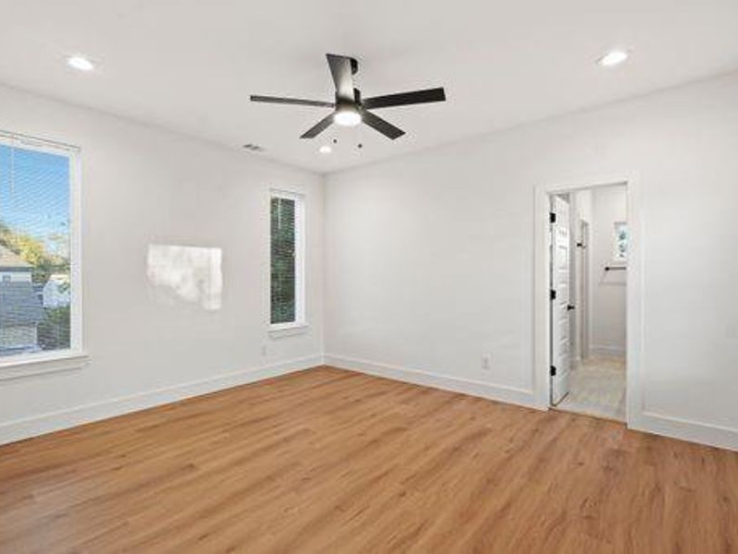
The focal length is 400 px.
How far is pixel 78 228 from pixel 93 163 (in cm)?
61

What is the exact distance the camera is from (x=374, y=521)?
2.19 meters

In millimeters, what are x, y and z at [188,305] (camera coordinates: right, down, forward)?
(-1979, 307, 4287)

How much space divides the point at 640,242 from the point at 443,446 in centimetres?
237

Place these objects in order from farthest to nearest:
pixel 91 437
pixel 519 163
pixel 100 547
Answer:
1. pixel 519 163
2. pixel 91 437
3. pixel 100 547

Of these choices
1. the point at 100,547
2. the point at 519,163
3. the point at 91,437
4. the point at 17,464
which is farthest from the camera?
the point at 519,163

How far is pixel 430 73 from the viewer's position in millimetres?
2999

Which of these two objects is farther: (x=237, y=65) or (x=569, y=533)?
(x=237, y=65)

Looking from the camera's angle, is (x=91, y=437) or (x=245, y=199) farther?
(x=245, y=199)

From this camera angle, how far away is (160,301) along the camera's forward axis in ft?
13.2

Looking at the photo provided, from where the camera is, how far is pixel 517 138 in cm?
417

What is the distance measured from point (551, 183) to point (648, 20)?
1.64 m

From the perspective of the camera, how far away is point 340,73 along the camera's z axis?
7.89 ft

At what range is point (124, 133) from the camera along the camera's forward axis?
3.75 metres

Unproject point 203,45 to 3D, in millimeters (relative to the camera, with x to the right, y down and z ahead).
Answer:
(-1095, -1524, 2588)

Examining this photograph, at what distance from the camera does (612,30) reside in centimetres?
253

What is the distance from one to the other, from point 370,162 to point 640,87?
297cm

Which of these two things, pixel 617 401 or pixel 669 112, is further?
pixel 617 401

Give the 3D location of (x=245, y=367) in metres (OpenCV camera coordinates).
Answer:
(-1.53, 1.12, 4.86)

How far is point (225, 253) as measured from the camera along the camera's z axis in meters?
4.64

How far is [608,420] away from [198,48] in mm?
4474

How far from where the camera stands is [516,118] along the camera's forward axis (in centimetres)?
394

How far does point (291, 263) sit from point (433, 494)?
3787 mm
